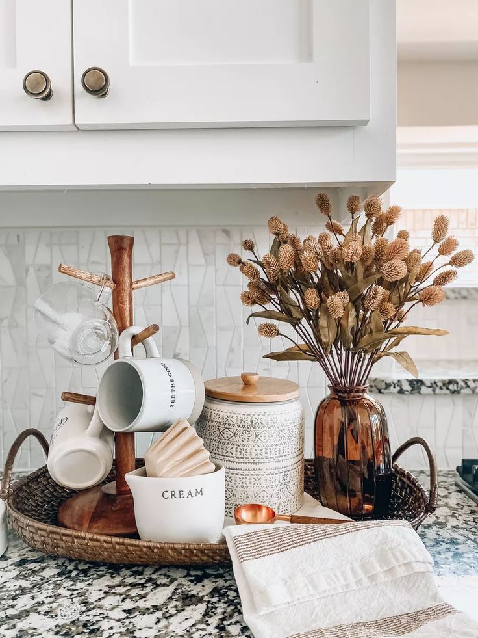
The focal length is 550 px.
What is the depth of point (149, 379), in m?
0.856
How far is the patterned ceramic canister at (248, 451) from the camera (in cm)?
86.0
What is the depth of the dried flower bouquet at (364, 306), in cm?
84.2
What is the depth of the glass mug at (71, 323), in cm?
84.7
